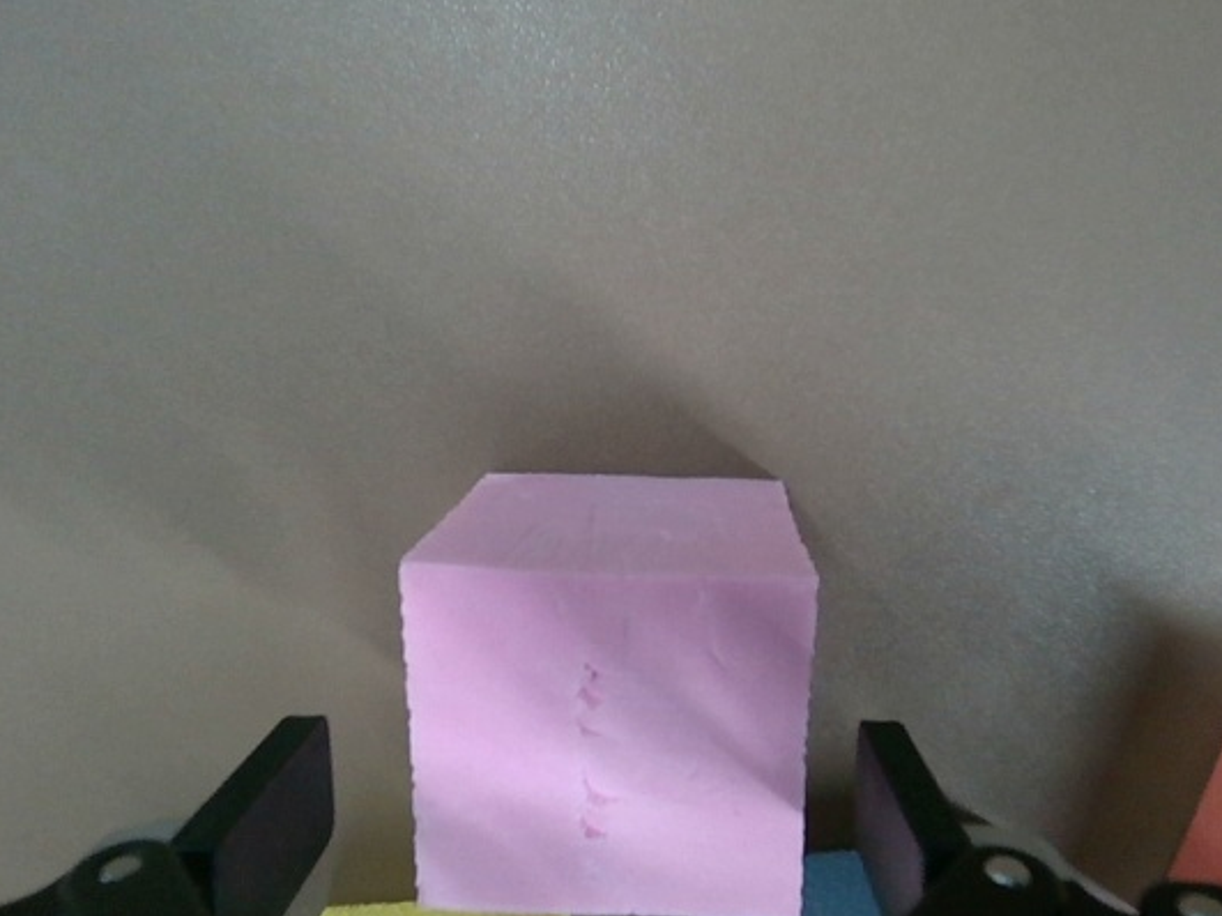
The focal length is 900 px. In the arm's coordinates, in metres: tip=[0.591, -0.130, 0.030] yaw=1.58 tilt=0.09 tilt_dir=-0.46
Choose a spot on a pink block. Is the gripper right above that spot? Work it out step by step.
Pink block: at (608, 700)
Where the gripper would land: (593, 770)
Offset right in the image ~ 0.005 m
Offset up in the image ~ 0.027 m
Image right, in the arm's axes = (cos(yaw), sin(yaw)) = (cos(1.58), sin(1.58)) = (-0.009, 1.000)
Image up, in the arm's axes = (-sin(yaw), cos(yaw)) = (-1.000, -0.009)
Move = offset right * image right + offset up * image up = 0.005 * (-0.009, 1.000) + 0.027 * (-1.000, -0.009) = (-0.027, 0.005) m
New position = tip + move = (0.591, -0.130) + (-0.027, 0.005) = (0.564, -0.125) m
Distance to move = sqrt((-0.027)**2 + 0.005**2) = 0.027 m
Lined up (within 0.02 m)? 0.027 >= 0.02, so no
